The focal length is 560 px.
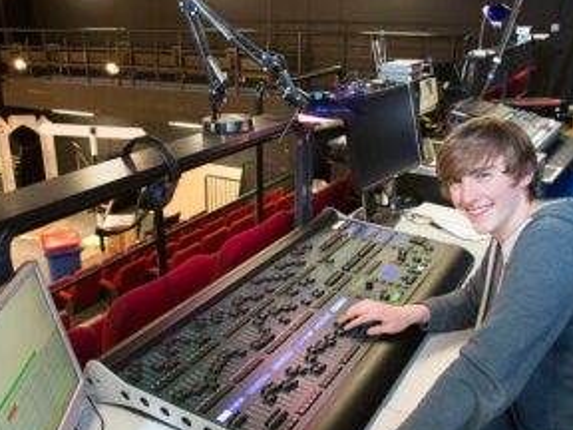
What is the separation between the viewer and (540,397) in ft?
4.24

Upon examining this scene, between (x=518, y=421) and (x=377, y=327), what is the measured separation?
0.39 metres

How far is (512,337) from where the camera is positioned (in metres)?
1.12

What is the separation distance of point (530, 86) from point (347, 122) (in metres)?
7.26

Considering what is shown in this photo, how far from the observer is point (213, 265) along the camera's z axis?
6.68ft

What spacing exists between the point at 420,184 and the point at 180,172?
141 cm

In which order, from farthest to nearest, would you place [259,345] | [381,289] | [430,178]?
[430,178], [381,289], [259,345]

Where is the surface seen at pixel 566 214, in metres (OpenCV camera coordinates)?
(0.58, 0.00, 1.22)

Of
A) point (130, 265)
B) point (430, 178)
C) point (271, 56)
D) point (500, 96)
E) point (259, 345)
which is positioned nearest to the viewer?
point (259, 345)

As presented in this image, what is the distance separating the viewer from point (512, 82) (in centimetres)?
638

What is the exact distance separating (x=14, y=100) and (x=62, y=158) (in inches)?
70.1

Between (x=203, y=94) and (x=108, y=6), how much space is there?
3.96 meters

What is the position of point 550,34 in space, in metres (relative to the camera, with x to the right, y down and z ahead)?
(3.47, -2.36, 7.89)

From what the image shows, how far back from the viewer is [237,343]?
1.38 m

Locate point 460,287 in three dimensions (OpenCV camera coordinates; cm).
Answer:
(50, 22, 167)

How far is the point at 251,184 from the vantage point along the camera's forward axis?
8944mm

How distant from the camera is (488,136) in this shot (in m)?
1.28

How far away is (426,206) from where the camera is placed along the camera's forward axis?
2.60 metres

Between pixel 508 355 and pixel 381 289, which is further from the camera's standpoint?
pixel 381 289

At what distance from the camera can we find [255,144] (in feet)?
6.64

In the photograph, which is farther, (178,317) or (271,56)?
(271,56)

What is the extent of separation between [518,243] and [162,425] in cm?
85

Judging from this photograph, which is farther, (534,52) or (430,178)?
(534,52)
